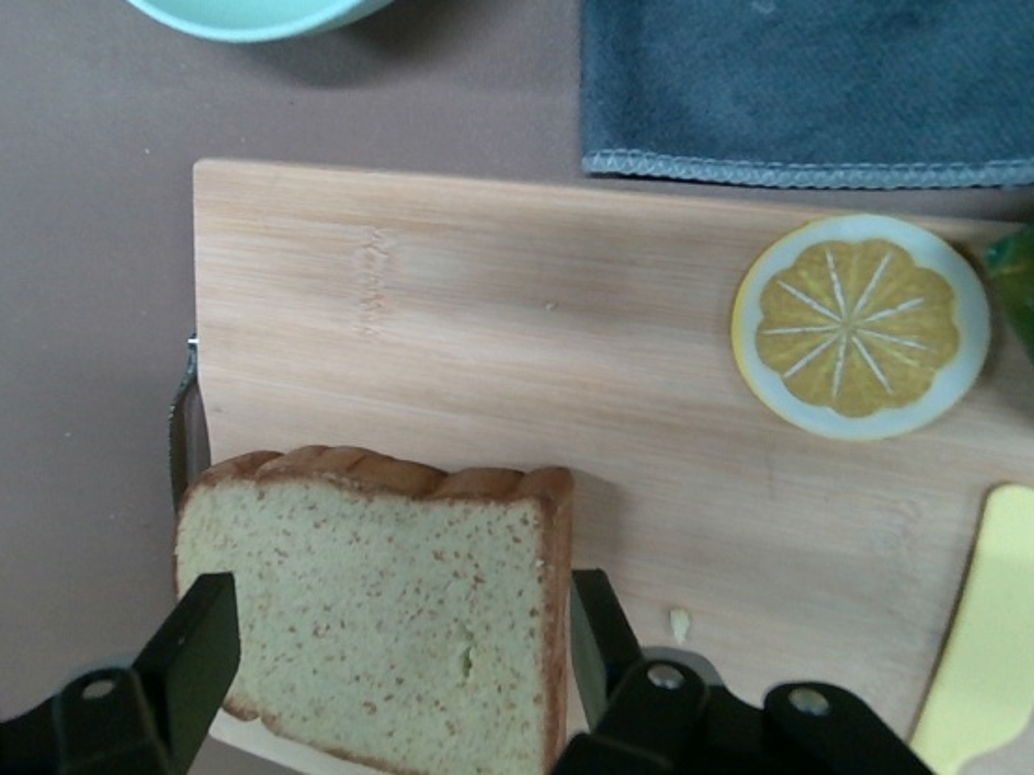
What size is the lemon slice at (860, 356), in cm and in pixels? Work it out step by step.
Real size ≈ 5.8 cm
Endpoints: (860, 215), (860, 438)
Size in the image = 438 − 215 = 223 px
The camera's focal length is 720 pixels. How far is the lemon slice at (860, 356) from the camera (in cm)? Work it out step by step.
Distance = focal length × real size / size in the image = 720 × 5.8 / 223 = 18.7 cm
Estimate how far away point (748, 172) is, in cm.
19.1
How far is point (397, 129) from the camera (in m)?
0.23
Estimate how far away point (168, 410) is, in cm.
28.4
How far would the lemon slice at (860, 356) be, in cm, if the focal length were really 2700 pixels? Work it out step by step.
Distance = focal length × real size / size in the image = 2700 × 5.8 / 223 = 70.2 cm
